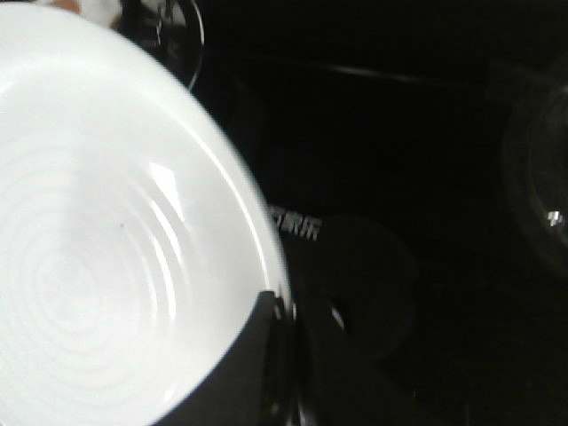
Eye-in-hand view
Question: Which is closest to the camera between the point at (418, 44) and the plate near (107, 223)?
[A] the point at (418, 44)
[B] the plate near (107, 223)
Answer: B

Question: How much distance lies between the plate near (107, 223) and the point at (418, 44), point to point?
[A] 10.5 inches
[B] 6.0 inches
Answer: A

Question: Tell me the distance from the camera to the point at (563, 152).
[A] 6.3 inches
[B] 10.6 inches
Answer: B

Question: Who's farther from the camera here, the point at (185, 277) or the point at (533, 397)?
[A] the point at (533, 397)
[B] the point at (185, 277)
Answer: A

